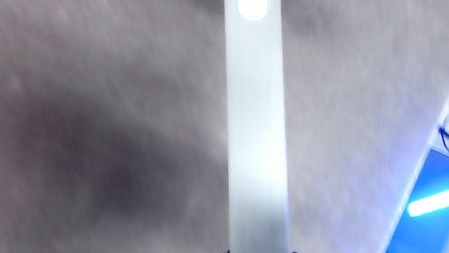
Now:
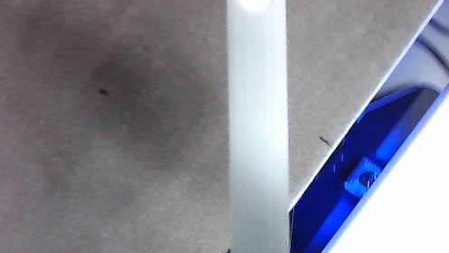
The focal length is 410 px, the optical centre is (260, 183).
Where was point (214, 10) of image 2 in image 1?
[158, 229]
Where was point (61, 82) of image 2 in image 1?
out of view
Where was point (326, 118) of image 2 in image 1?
out of view
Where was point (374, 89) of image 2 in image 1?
out of view
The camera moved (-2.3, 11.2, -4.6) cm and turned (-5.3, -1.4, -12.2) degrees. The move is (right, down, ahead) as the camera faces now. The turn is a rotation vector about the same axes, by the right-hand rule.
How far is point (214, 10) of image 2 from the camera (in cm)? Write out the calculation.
Match in image 1: (158, 229)
Lens distortion: small
Without the rotation = (158, 229) rotated by (5.3, 1.4, 12.2) degrees = (166, 170)
Parallax in y = 170 - 10 = 160 px
Pixels from centre = 170 - 183 = -13 px
Depth = (focal length * move down - pixels from centre * move ahead) / parallax = (410 * 11.2 - (-13) * (-4.6)) / 160 = (4592 - 59.8) / 160 = 4532.2 / 160 = 28.3 cm
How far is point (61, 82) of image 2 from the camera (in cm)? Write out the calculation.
Match in image 1: out of view, so can't triangulate
Depth ~ 28.5 cm
